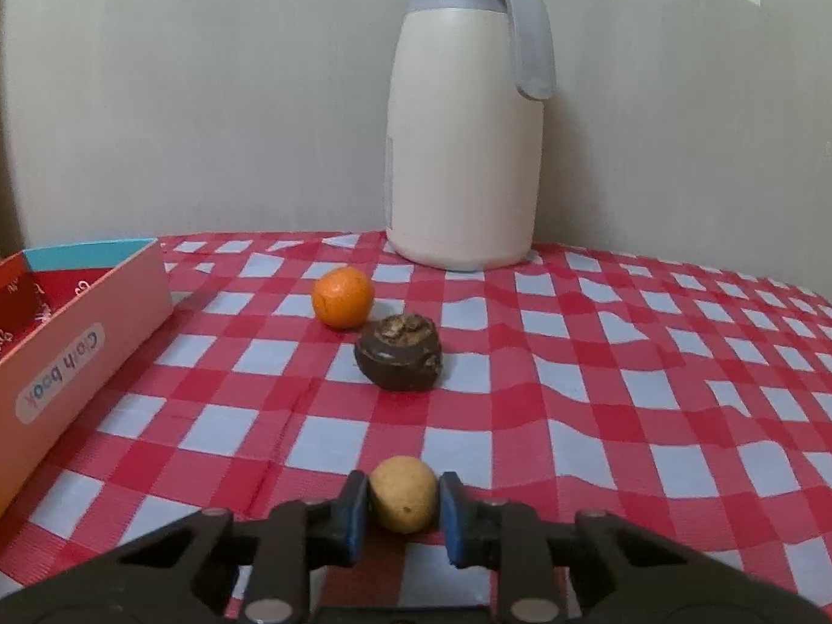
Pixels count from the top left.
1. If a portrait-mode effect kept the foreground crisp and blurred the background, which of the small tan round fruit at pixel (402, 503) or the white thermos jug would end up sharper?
the small tan round fruit
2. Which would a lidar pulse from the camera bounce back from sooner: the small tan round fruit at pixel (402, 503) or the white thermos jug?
the small tan round fruit
